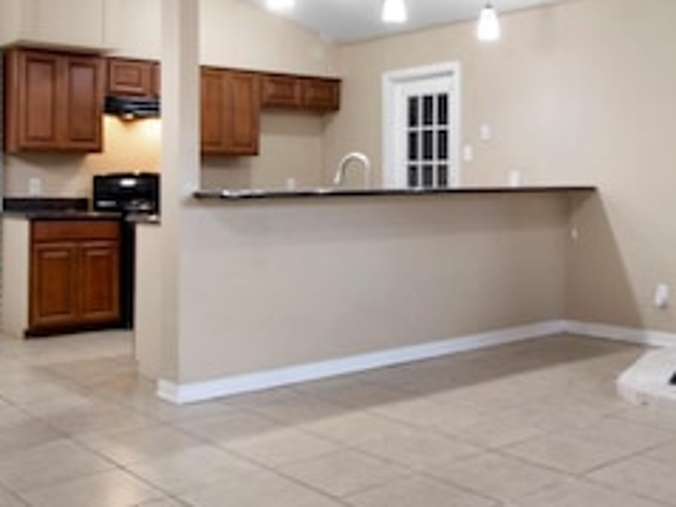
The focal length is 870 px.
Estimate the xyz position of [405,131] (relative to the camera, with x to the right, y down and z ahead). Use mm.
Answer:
(601, -1086, 7549)

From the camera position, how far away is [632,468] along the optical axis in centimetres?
337

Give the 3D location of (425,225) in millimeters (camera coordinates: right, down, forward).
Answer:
(531, -186, 5233)

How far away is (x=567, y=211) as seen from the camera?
613 cm

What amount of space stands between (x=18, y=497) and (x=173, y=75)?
6.89ft

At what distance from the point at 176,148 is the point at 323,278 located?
3.60 ft

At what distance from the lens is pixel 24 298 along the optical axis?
20.2ft

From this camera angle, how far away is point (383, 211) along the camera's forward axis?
5.01 m

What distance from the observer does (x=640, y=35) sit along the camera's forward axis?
5637mm

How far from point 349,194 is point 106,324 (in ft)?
8.56

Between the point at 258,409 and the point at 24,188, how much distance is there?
3.33 m

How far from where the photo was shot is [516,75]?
646 centimetres

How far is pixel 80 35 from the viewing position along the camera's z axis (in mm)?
6276

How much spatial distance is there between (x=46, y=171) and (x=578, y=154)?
157 inches

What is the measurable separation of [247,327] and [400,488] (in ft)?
5.21

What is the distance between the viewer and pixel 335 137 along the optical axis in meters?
8.12

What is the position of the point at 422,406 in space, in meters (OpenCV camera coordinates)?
(0.41, 0.71, 4.25)

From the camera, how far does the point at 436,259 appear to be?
532 centimetres

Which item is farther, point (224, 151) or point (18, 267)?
point (224, 151)
